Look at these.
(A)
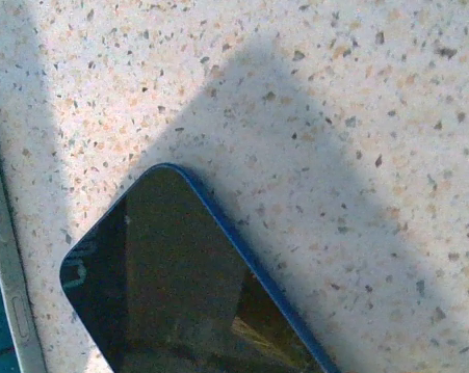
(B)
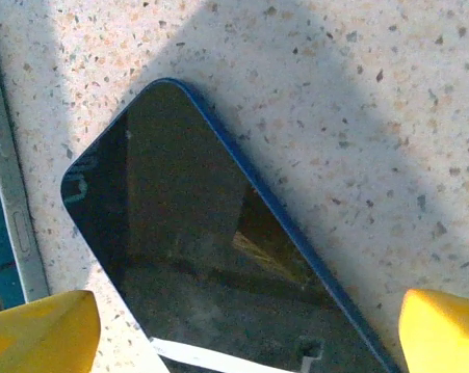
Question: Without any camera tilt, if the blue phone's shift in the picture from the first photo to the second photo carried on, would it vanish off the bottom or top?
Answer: top

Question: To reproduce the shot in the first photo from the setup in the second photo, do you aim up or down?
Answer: up

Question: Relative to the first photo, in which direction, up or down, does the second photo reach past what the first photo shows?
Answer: down

